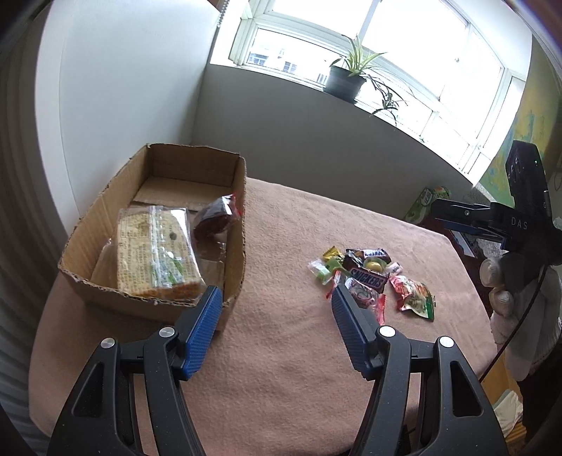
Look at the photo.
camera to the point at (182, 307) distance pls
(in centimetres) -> That's 13.7 cm.
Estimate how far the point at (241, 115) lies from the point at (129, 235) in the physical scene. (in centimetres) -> Best guess: 66.0 cm.
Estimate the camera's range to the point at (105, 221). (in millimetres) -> About 194 mm.
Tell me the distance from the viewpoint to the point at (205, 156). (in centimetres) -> 31.9 cm.
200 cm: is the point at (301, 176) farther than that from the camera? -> no
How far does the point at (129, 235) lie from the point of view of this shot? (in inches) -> Roughly 7.0 in from the viewpoint.
